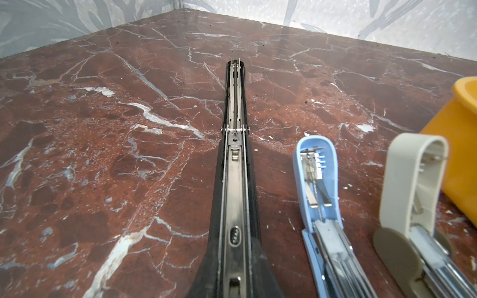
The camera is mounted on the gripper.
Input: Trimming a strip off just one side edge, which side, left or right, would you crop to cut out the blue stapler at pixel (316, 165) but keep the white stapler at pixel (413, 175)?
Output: left
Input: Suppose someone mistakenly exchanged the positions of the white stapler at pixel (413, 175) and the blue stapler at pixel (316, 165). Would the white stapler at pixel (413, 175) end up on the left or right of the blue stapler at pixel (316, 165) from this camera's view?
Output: left
